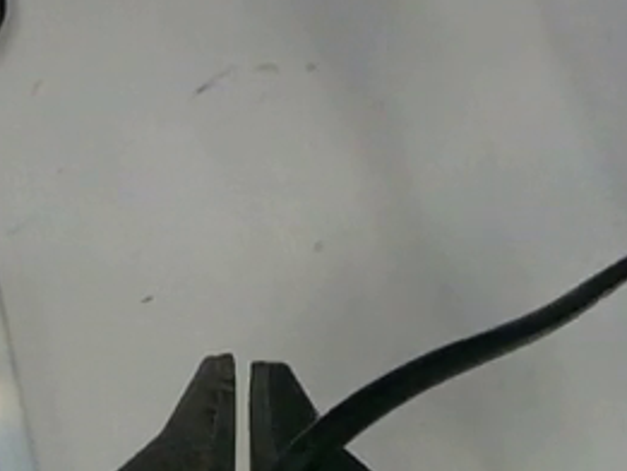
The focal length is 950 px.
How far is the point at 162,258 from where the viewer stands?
1.419 feet

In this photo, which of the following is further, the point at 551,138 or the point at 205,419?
the point at 551,138

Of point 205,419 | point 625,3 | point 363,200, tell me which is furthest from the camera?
point 625,3

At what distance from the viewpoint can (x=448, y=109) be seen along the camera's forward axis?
1.537 feet

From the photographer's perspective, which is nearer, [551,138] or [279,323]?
[279,323]

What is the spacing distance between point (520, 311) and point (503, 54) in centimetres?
13.1

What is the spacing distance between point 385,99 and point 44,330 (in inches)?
7.73

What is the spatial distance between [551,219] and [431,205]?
0.190 feet

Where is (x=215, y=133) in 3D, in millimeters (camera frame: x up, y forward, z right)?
(49, 452, -48)

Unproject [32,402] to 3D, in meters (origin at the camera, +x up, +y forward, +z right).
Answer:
(-0.073, 0.408, -0.123)

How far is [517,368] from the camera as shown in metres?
0.44

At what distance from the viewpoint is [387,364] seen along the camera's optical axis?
43.1 cm

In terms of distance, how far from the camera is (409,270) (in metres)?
0.44

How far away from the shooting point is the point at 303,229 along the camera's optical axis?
44.4cm

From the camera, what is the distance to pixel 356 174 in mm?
454

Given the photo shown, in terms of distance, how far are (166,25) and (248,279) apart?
0.14 m

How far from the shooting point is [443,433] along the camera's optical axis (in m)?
0.42
